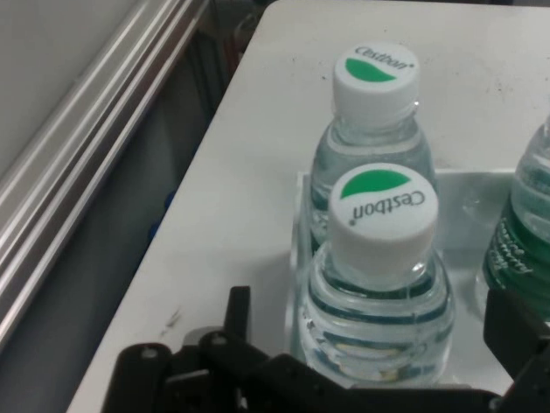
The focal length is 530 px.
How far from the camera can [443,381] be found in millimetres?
305

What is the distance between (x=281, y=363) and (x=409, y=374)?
0.327 ft

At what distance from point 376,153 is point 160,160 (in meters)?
0.619

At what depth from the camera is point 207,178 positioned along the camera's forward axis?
1.433 ft

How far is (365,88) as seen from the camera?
19.0cm

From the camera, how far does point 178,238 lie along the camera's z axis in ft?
1.308

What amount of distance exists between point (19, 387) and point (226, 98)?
358 millimetres

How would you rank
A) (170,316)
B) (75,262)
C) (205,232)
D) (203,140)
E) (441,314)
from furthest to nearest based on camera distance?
1. (75,262)
2. (203,140)
3. (205,232)
4. (170,316)
5. (441,314)

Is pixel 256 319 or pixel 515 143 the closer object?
pixel 256 319

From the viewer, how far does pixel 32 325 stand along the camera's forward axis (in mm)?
551

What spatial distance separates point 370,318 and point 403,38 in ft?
1.370

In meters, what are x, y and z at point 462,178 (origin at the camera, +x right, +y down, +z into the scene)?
(0.110, -0.017, 0.311)

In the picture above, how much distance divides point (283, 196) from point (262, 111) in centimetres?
10.7

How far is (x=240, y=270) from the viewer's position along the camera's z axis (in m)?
0.374

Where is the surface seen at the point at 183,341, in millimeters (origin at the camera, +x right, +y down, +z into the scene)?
(-59, 88, 344)

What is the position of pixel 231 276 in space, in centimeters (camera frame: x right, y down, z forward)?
(-3.1, 5.0, 37.1)

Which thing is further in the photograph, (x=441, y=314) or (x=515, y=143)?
(x=515, y=143)

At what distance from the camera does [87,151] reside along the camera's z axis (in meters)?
0.553

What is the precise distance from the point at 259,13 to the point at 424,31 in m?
0.259

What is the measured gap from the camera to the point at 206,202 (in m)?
0.420

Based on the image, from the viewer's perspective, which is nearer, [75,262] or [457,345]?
[457,345]

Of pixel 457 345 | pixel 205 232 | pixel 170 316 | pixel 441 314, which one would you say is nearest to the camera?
pixel 441 314

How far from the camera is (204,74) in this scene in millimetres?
857
